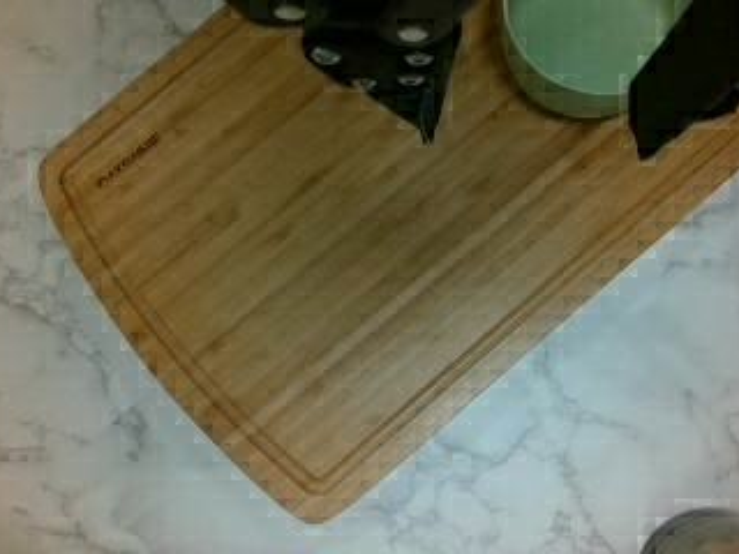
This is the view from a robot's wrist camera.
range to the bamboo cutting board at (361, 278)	44.1 centimetres
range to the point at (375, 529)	43.3 centimetres
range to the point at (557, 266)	43.0 centimetres
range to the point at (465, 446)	43.3 centimetres
